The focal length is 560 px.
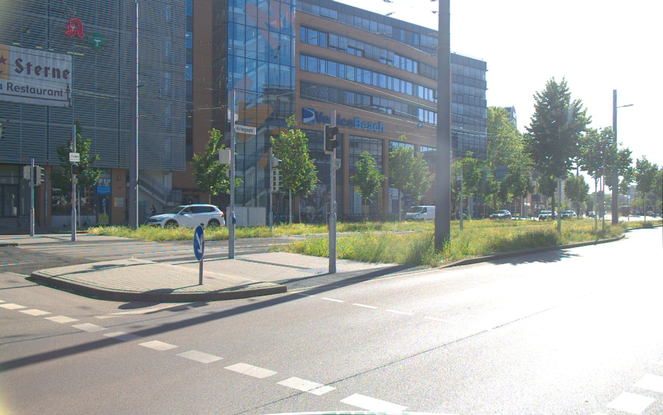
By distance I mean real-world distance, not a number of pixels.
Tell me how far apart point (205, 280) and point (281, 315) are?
2.66 meters

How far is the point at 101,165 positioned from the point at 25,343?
4326 cm

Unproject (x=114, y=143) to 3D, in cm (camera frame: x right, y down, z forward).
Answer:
(-1861, -482, 4660)

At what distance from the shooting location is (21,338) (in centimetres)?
621

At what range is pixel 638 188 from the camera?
52364 mm

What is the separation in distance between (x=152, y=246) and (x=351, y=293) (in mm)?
13521

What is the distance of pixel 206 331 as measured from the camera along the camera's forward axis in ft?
22.4

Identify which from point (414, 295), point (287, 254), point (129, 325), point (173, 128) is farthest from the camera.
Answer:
point (173, 128)

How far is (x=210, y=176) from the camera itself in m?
43.1

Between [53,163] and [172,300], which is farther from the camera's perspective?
[53,163]

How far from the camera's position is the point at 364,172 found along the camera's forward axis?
2309 inches

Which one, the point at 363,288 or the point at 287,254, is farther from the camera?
the point at 287,254

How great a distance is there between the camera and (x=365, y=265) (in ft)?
46.0

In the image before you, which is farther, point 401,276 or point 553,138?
point 553,138

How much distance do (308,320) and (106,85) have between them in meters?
44.9

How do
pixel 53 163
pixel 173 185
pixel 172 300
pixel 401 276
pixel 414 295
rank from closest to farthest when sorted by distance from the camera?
pixel 172 300 < pixel 414 295 < pixel 401 276 < pixel 53 163 < pixel 173 185

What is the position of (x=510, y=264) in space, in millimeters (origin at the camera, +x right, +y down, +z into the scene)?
(4607, 1520, 14788)

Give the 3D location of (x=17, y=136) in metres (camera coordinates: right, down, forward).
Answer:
(-24.19, -4.90, 42.27)

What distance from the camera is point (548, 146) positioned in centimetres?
2360

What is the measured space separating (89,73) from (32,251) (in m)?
31.1

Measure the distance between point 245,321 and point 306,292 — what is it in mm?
2569

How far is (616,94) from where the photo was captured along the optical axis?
40670mm

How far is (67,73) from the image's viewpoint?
44380 mm
